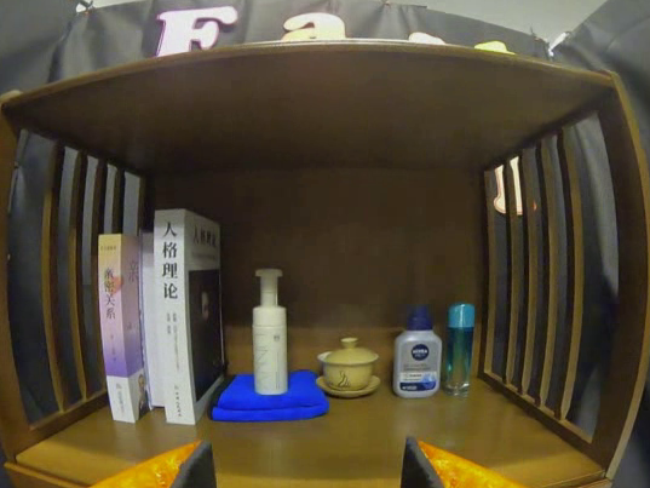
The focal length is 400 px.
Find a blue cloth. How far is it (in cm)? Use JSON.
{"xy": [242, 406], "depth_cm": 41.9}
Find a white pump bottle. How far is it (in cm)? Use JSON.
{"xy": [269, 319], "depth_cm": 48.1}
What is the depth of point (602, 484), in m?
0.223
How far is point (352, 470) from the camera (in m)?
0.307
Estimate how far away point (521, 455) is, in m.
0.300
